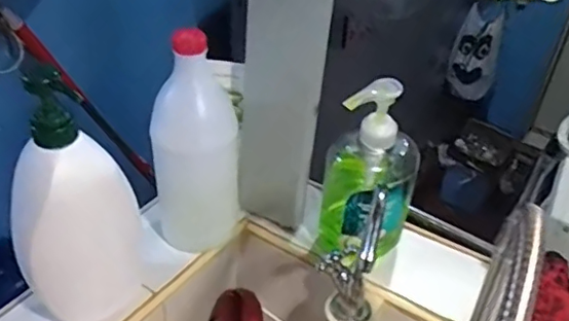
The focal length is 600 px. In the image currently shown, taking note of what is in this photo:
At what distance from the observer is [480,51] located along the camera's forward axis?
218.9 centimetres

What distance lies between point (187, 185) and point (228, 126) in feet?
0.249

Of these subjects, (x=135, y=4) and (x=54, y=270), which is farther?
(x=135, y=4)

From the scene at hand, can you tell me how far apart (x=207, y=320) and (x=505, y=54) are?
1838 mm

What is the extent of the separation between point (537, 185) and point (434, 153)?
1077 millimetres

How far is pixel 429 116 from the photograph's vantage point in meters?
2.264

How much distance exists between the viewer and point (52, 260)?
54.5 cm

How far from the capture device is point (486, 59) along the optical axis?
7.204ft

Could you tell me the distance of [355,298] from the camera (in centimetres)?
61.2

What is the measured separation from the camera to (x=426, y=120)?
226.8 cm

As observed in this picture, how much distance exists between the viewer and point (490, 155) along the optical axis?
234.0 cm

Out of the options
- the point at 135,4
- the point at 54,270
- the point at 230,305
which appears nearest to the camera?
the point at 54,270

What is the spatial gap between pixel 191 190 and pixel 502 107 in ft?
6.380

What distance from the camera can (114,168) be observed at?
536mm

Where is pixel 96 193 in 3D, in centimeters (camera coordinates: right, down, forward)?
(-17.0, 3.0, 53.8)

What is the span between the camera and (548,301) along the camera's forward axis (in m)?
0.569

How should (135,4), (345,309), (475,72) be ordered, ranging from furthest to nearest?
(475,72)
(135,4)
(345,309)

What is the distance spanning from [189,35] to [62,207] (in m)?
0.187

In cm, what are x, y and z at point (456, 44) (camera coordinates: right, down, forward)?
(62.7, -42.1, 217.8)

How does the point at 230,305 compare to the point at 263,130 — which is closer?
the point at 263,130

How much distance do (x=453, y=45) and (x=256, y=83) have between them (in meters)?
1.721

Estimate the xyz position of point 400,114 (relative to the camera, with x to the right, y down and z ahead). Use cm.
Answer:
(43.0, -17.0, 222.4)

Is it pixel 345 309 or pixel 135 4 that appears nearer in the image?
pixel 345 309
